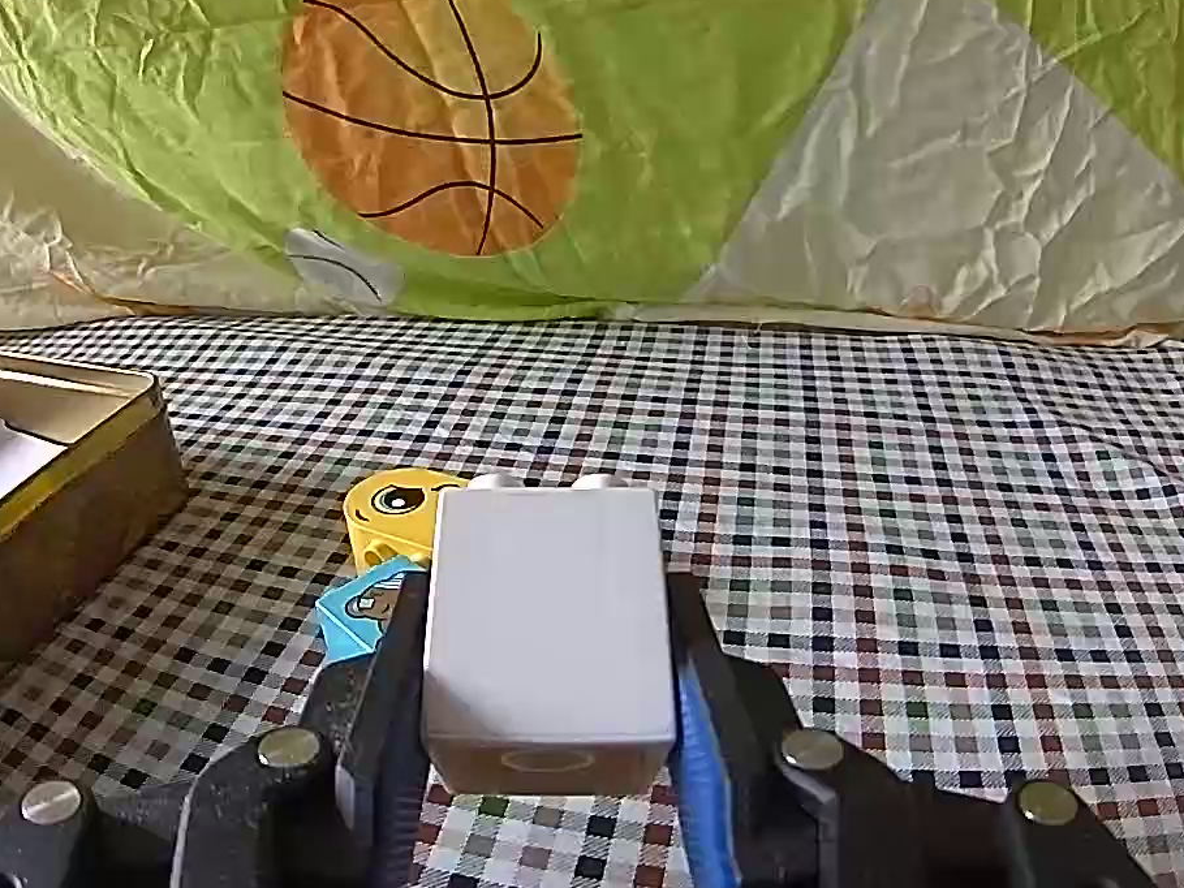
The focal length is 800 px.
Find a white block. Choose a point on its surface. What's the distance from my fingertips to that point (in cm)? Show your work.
Where the fingertips would meet: at (549, 608), depth ≈ 12.9 cm
White block: at (550, 639), depth ≈ 9.7 cm
Forward = object depth − fingertip depth = 9.7 − 12.9 = -3.2 cm
Right of the fingertips ≈ 0.0 cm
Down from the fingertips ≈ -0.5 cm
Distance = √(forward² + right² + down²) = √((-3.2)² + 0.0² + (-0.5)²) = 3.2 cm
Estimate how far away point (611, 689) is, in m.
0.093
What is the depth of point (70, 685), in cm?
20.9
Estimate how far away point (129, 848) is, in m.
0.064
